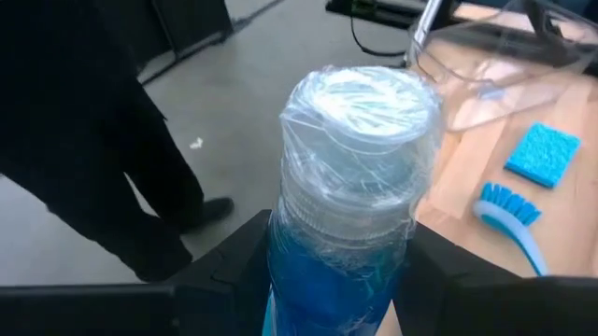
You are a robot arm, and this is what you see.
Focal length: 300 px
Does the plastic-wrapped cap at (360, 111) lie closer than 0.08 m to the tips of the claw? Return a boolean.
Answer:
True
